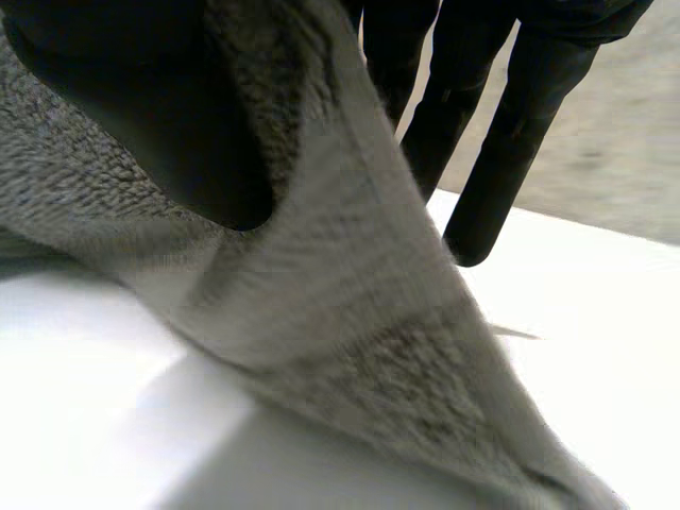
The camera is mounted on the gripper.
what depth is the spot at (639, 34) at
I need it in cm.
43.4

